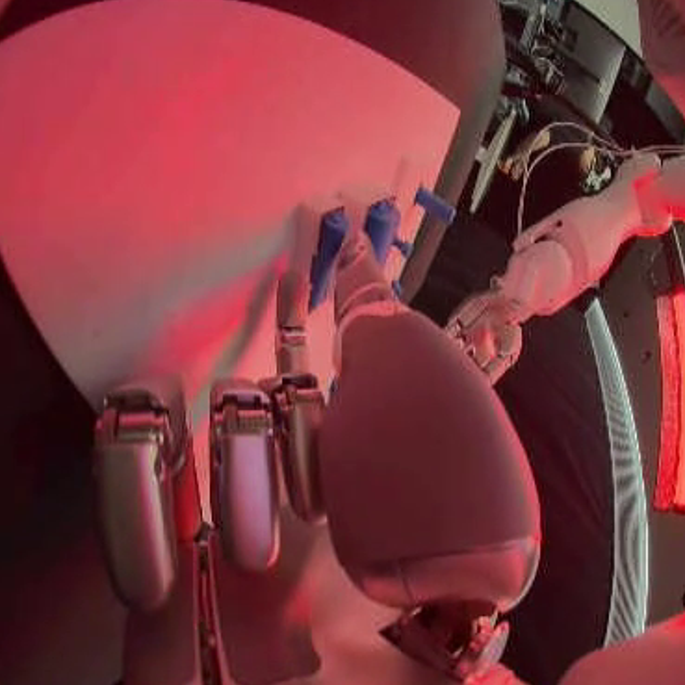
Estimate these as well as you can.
Which object has the greater depth, the point at 320,186 or the point at 307,143?
Answer: the point at 320,186
Which object has the greater depth, the point at 129,277 or the point at 424,104?
Answer: the point at 424,104
Which object has the greater depth, the point at 158,364 or the point at 132,258?
Answer: the point at 158,364
Where along the depth axis is the point at 236,173, counting from the camera in centimeters?
Answer: roughly 7.9 cm
I'm wondering how far the point at 307,143 is from the point at 129,277. I need it in centimeters.
Answer: roughly 8.5 cm
